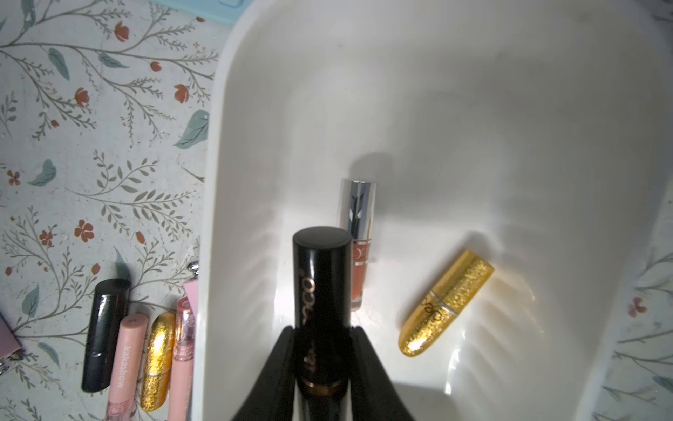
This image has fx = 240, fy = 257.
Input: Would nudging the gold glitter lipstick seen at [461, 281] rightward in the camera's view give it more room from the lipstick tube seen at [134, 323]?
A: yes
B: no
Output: A
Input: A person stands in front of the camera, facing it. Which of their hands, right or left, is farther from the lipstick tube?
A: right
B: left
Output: B
